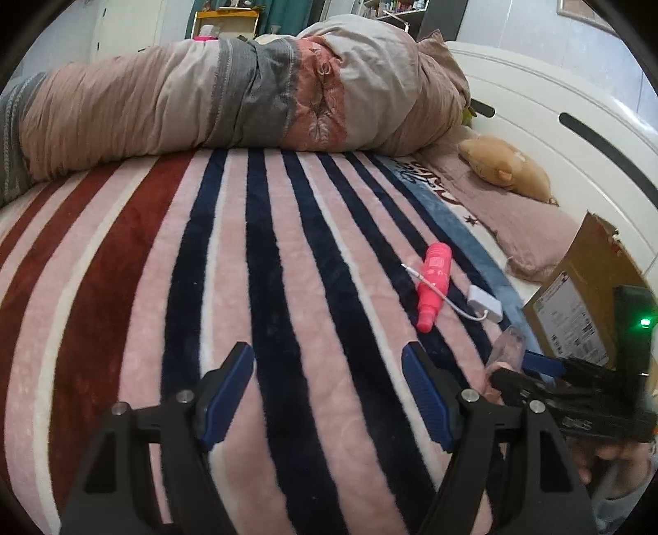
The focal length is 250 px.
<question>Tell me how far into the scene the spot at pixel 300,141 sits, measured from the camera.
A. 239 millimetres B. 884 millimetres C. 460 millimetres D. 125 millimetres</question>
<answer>C</answer>
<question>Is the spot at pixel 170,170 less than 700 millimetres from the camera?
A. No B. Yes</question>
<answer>B</answer>
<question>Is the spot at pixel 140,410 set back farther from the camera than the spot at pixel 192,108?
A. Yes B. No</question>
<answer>B</answer>
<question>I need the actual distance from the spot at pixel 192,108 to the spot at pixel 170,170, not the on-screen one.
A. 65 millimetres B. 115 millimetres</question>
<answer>B</answer>
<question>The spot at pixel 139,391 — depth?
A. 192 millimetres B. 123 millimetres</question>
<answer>B</answer>
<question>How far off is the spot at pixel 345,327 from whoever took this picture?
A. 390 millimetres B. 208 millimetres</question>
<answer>B</answer>
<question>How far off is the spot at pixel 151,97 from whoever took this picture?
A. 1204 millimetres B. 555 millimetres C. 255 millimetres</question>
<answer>C</answer>
